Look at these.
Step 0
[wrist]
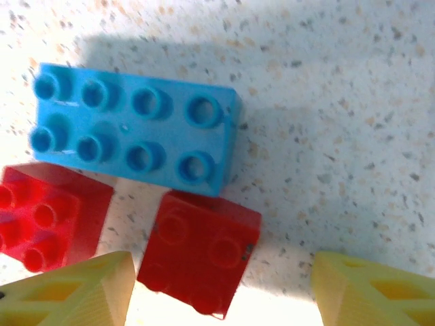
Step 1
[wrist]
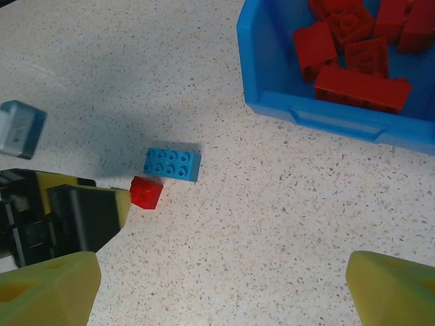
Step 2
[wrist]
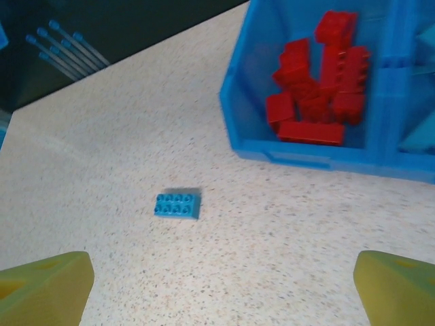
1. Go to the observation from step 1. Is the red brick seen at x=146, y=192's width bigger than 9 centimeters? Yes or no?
No.
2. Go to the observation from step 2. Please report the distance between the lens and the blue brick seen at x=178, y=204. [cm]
36.3
